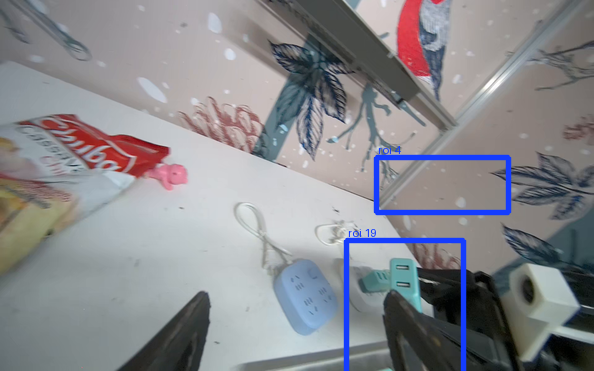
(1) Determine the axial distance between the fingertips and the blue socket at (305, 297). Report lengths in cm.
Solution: 16.5 cm
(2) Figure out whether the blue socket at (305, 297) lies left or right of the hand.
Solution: Right
